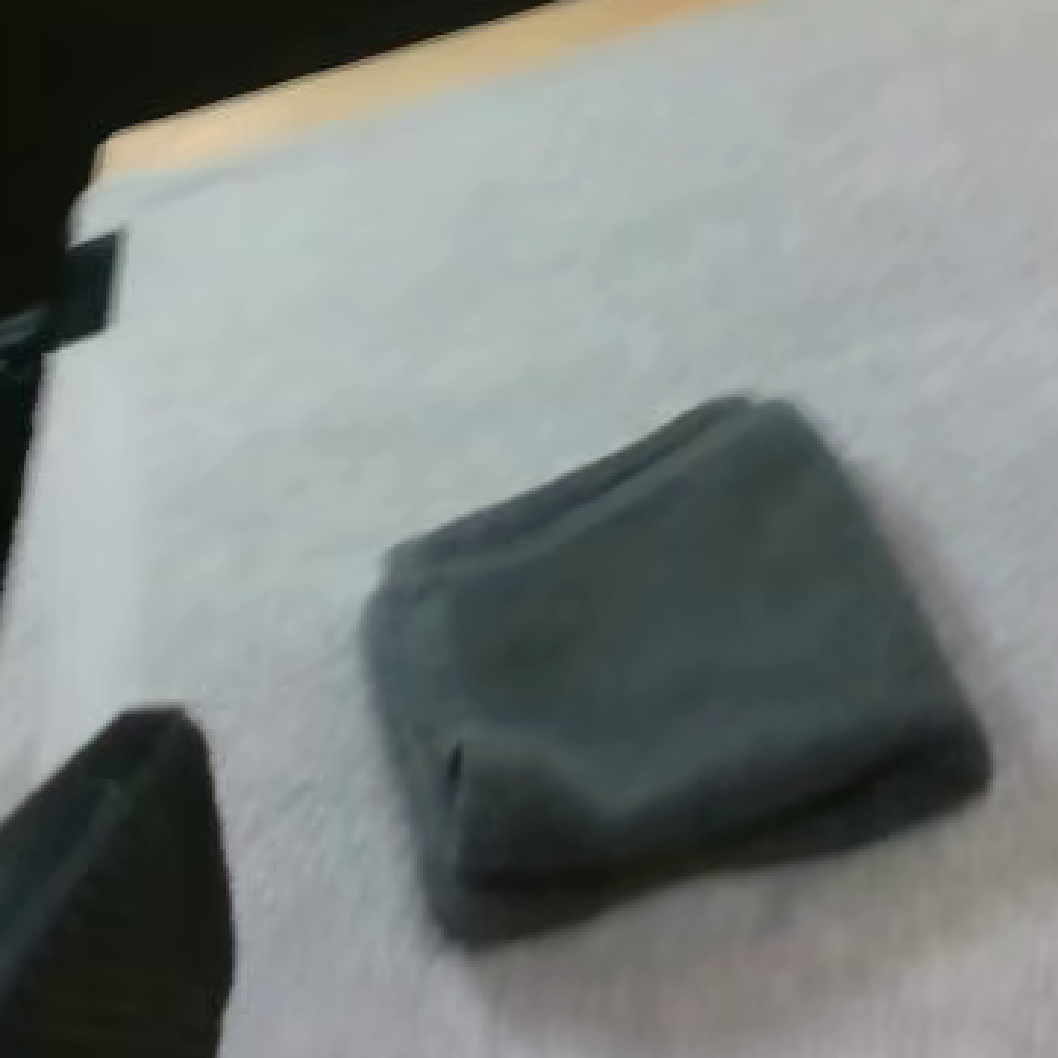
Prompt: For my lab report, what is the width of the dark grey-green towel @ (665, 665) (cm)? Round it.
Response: around 15 cm

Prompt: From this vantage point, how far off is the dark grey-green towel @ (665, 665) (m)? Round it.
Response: around 0.50 m

